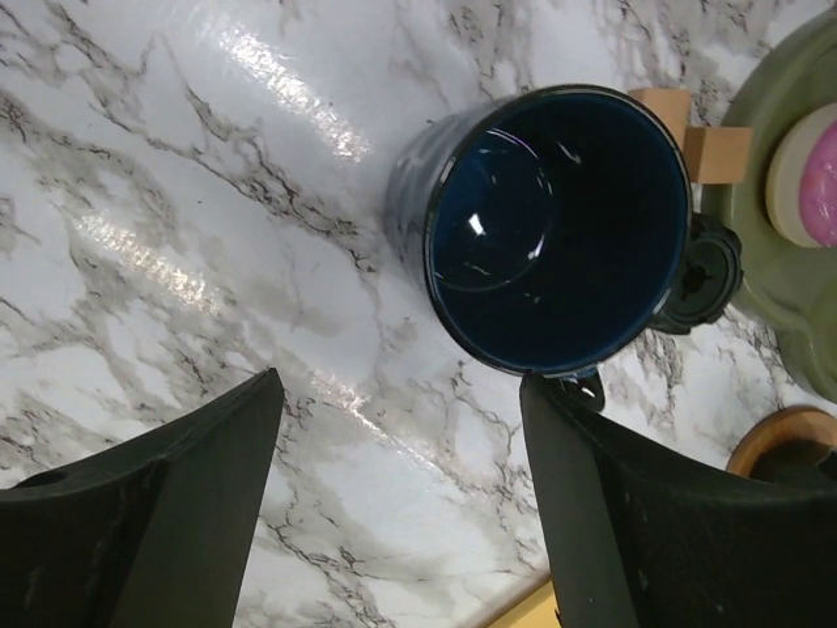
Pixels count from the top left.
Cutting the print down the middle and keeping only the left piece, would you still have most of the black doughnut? no
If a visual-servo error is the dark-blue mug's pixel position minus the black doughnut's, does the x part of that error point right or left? left
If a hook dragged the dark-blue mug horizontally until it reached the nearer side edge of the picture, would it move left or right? right
